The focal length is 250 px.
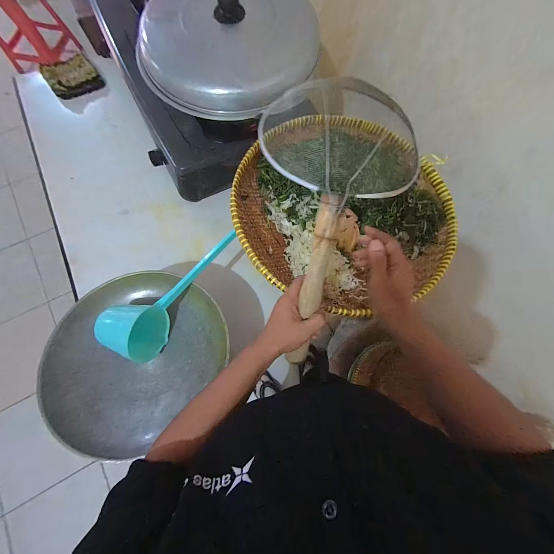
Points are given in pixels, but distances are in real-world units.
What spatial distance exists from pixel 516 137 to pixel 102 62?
1229mm

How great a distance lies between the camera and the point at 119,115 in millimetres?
803

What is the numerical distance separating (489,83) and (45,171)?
1.124 metres

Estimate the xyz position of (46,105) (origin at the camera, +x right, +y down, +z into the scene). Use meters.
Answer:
(-0.729, -0.541, 0.788)

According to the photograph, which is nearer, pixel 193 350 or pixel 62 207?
pixel 193 350

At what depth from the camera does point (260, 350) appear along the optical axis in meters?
0.344

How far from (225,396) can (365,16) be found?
0.973m

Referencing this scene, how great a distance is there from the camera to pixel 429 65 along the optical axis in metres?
0.586

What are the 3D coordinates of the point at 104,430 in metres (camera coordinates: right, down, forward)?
(-0.288, 0.256, 0.417)

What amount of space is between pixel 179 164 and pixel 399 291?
1.819 feet

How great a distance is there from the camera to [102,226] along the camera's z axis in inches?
26.82

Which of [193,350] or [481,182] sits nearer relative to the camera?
[193,350]

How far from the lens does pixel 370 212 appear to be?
1.920 feet

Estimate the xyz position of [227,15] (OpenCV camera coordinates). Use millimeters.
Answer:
(-92, -483, 461)

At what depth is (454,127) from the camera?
606 mm

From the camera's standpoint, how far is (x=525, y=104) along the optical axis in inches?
19.08

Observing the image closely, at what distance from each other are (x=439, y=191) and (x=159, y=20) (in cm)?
64.7

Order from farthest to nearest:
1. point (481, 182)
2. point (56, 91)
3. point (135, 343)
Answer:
point (56, 91) > point (481, 182) > point (135, 343)

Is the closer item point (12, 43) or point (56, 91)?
point (56, 91)

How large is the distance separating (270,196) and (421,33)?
20.32 inches

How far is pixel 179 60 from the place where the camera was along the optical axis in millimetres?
459

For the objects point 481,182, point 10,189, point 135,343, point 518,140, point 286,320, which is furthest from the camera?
point 10,189

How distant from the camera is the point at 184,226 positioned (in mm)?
695
